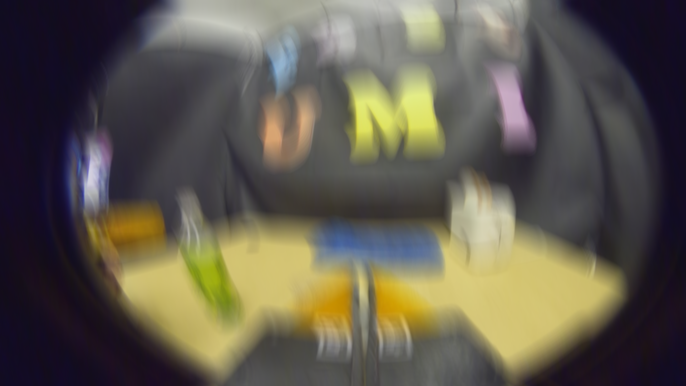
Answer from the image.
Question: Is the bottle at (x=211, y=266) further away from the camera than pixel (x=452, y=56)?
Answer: Nope

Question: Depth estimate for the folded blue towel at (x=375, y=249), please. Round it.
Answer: Relative to the camera, the folded blue towel at (x=375, y=249) sits at a depth of 47 cm.

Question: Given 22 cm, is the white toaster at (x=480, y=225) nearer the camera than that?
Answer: Nope

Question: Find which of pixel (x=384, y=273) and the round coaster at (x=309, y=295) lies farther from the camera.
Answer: Comparing the round coaster at (x=309, y=295) and pixel (x=384, y=273), the more distant object is pixel (x=384, y=273).

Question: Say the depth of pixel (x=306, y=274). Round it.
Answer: From the viewpoint of this photo, pixel (x=306, y=274) is 42 cm away.

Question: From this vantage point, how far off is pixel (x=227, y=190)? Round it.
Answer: From where the picture was taken, pixel (x=227, y=190) is about 98 cm away.

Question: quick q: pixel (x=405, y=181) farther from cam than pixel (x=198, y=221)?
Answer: Yep

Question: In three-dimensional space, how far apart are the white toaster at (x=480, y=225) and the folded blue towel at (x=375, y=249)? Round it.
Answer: The Euclidean distance from the white toaster at (x=480, y=225) to the folded blue towel at (x=375, y=249) measures 26 cm.

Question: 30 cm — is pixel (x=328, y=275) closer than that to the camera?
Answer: Nope

